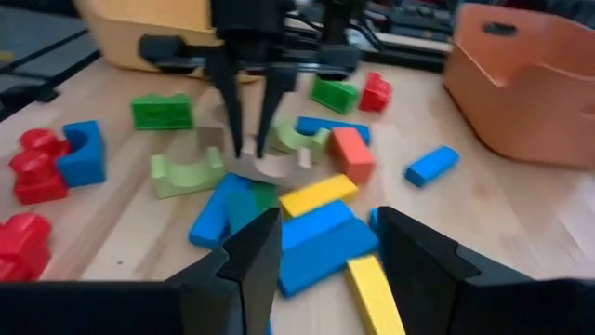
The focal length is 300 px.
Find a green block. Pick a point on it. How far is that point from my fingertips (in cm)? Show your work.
Where the fingertips would meet: pixel (329, 219), depth ≈ 10.9 cm
Green block: pixel (162, 113), depth ≈ 33.6 cm
Ahead = object depth − fingertip depth = 33.6 − 10.9 = 22.7 cm
Right of the fingertips ≈ -16.5 cm
Down from the fingertips ≈ -8.1 cm
Distance = √(ahead² + right² + down²) = √(22.7² + (-16.5)² + (-8.1)²) = 29.2 cm
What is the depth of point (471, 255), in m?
0.071
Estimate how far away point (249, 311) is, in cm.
6.8
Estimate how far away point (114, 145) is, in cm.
31.8
